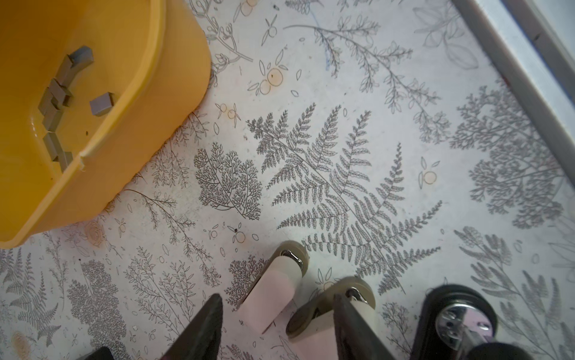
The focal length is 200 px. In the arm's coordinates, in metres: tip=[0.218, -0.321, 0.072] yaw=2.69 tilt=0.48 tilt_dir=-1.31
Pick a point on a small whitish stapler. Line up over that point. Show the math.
Small whitish stapler: pixel (268, 296)
Going straight down, the gripper lands at: (294, 269)
Offset right in the picture ≈ -0.016 m
Offset up in the picture ≈ -0.017 m
Picture right, in the arm's axes = (cos(yaw), sin(yaw)) = (cos(2.69), sin(2.69)) = (-0.900, 0.436)
Picture up, in the arm's axes = (-sin(yaw), cos(yaw)) = (-0.436, -0.900)
Move = offset right × picture right + offset up × picture up = -0.016 × (-0.900, 0.436) + (-0.017) × (-0.436, -0.900) = (0.022, 0.008) m
Target = tip + move = (0.218, -0.321) + (0.022, 0.008) = (0.240, -0.313) m
Distance to move = √(0.022² + 0.008²) = 0.023 m
Lined up already (within 0.02 m)? 0.023 ≥ 0.02, so no
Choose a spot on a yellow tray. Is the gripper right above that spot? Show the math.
Yellow tray: pixel (152, 110)
Going straight down, the gripper lands at: (294, 269)
Offset right in the picture ≈ -0.092 m
Offset up in the picture ≈ 0.094 m
Picture right, in the arm's axes = (cos(yaw), sin(yaw)) = (cos(2.69), sin(2.69)) = (-0.900, 0.436)
Picture up, in the arm's axes = (-sin(yaw), cos(yaw)) = (-0.436, -0.900)
Move = offset right × picture right + offset up × picture up = -0.092 × (-0.900, 0.436) + 0.094 × (-0.436, -0.900) = (0.042, -0.125) m
Target = tip + move = (0.218, -0.321) + (0.042, -0.125) = (0.260, -0.446) m
Distance to move = √(0.042² + (-0.125)²) = 0.132 m
Lined up (within 0.02 m)? 0.132 ≥ 0.02, so no
